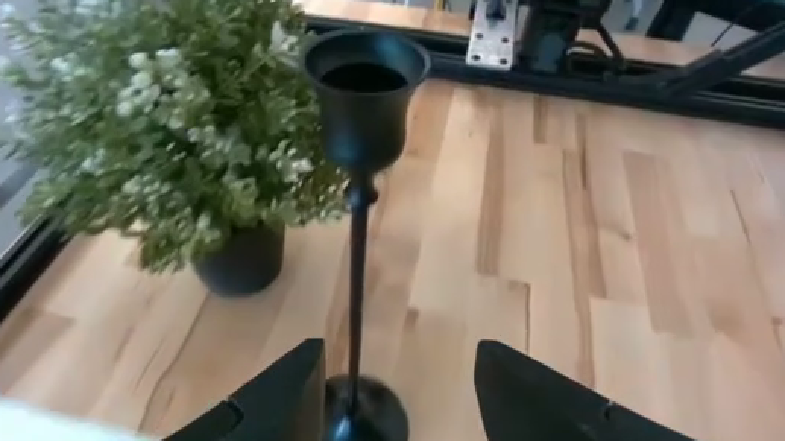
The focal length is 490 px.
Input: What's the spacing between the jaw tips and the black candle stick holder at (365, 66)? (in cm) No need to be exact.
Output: 7 cm
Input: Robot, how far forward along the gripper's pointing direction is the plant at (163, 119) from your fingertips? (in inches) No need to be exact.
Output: 5 in
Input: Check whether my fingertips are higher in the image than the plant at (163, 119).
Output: no
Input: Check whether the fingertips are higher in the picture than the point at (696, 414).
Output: yes
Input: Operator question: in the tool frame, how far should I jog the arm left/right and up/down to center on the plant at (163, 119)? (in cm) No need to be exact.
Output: left 9 cm, up 5 cm
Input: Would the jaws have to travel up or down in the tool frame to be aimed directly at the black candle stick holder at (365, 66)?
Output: up
